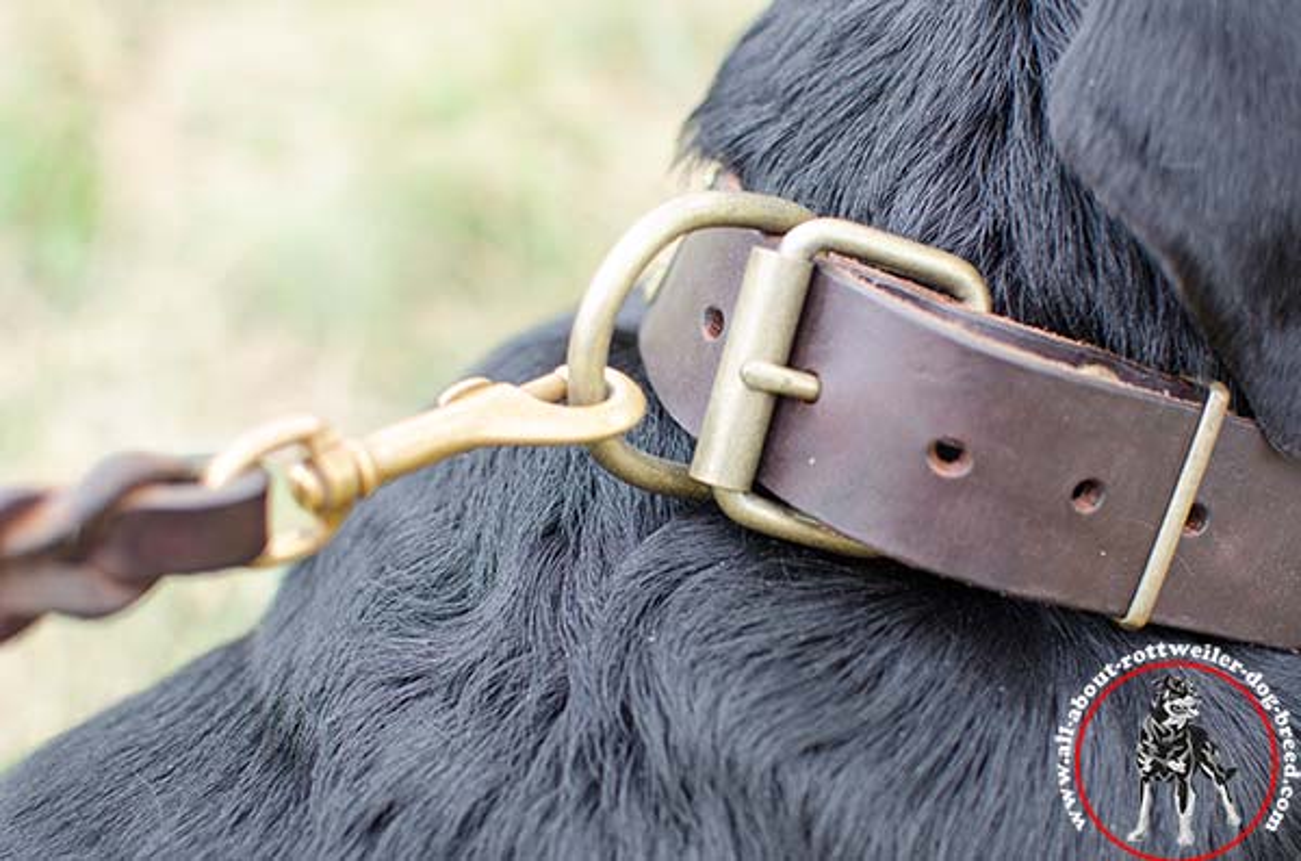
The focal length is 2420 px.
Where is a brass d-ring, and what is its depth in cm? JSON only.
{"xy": [619, 291], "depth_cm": 40.1}
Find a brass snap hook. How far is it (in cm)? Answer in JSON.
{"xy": [417, 445], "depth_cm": 38.0}
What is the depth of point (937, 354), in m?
0.39
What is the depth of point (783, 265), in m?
0.40
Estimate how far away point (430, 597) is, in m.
0.43
